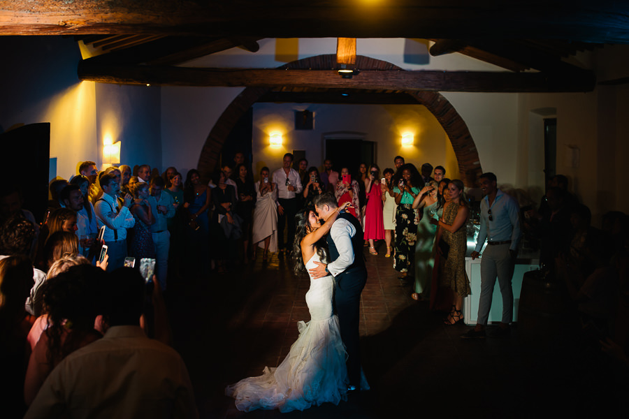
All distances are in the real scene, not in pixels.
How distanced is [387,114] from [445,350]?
29.9 feet

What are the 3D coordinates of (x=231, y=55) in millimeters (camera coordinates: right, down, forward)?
(-1343, -2498, 8453)

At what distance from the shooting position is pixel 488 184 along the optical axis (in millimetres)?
5141

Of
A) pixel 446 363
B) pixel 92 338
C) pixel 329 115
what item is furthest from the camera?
pixel 329 115

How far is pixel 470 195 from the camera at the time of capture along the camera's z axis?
8.73 meters

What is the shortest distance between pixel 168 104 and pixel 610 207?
23.0ft

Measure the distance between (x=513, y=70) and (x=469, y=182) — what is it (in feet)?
6.40

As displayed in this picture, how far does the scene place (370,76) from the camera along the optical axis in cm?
771

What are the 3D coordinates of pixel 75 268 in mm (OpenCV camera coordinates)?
(-970, 239, 2113)

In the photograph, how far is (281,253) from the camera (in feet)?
29.5

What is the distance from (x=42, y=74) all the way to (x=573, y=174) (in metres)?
6.96

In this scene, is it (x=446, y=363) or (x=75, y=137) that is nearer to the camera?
(x=446, y=363)

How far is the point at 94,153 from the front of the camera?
6562 millimetres

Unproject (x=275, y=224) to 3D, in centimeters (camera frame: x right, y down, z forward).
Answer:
(-64, 24, 848)

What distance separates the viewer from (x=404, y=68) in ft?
28.6

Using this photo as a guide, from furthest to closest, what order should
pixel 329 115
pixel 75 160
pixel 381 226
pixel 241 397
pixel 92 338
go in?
pixel 329 115 → pixel 381 226 → pixel 75 160 → pixel 241 397 → pixel 92 338

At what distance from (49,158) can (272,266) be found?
375 cm

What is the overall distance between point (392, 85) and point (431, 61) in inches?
53.7

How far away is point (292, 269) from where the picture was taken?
26.1 feet

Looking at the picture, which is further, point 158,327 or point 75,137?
point 75,137

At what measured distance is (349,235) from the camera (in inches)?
146

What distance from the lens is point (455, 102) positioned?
893 centimetres

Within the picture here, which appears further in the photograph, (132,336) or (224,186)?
(224,186)
